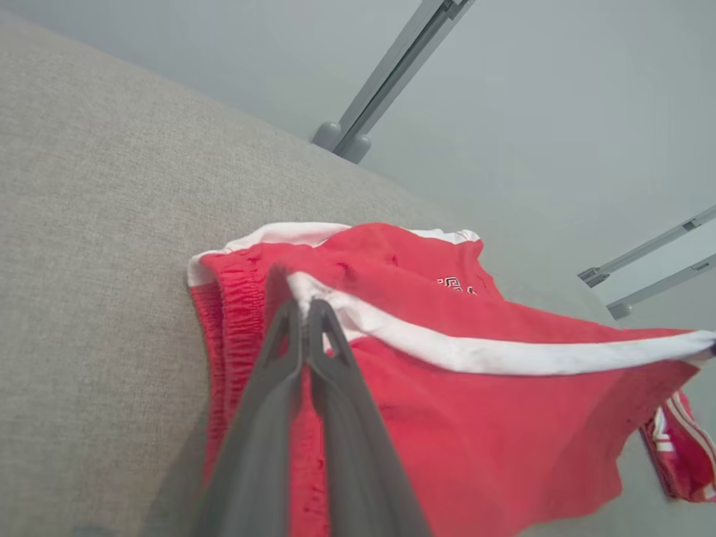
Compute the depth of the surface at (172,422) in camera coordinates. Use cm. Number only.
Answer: 13.4
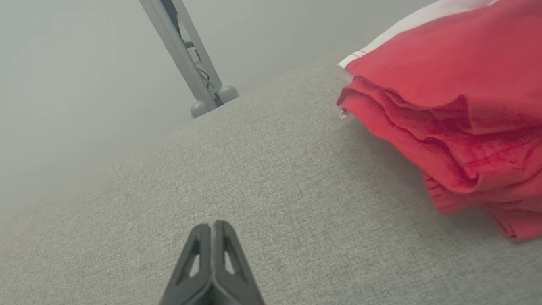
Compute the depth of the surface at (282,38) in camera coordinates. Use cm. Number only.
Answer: 75.2
